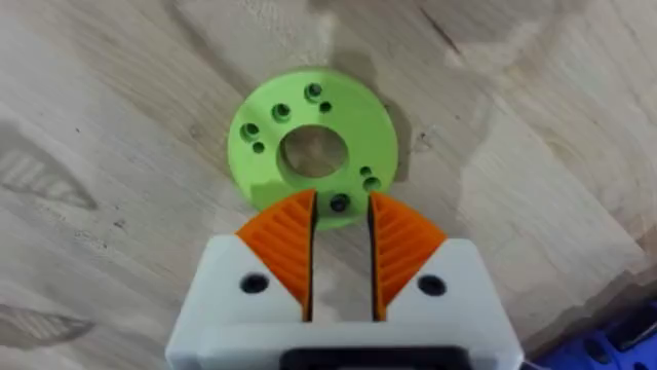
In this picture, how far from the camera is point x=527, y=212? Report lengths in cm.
Point x=527, y=212 is at a depth of 22.9 cm.
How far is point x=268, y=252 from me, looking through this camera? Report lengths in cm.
From the lens, point x=268, y=252 is about 15.8 cm away.
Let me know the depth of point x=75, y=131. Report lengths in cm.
The camera is separated from point x=75, y=131 by 20.8 cm.
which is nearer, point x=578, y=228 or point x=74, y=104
In the comparison between point x=578, y=228 and point x=74, y=104, the closer to the camera is point x=74, y=104.
